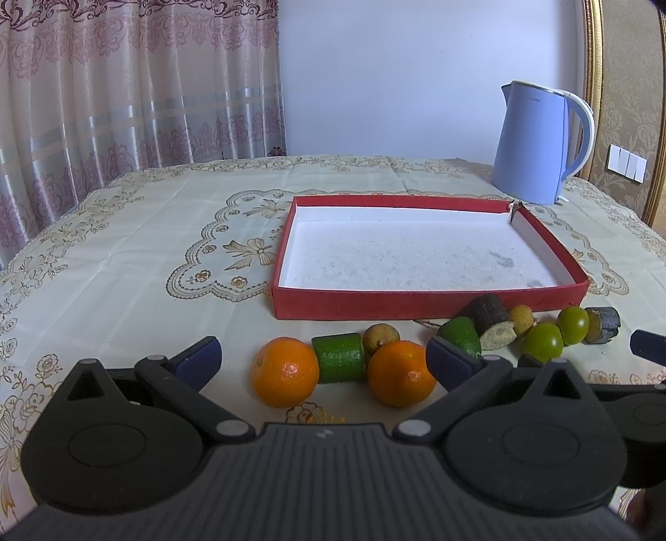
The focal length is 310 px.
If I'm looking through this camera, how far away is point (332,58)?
It's 1063 millimetres away.
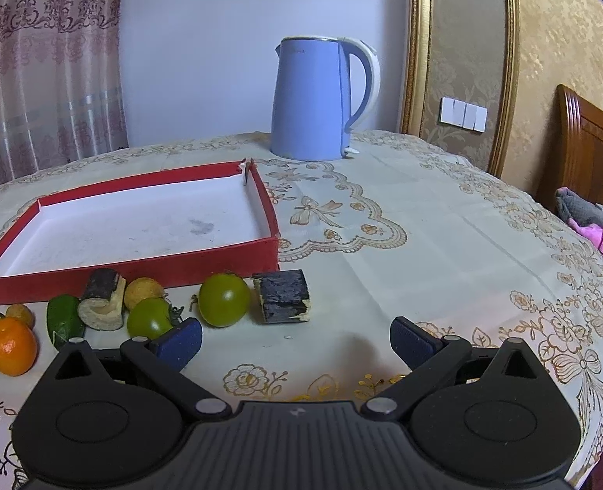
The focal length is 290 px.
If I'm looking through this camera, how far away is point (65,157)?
It's 856 millimetres away.
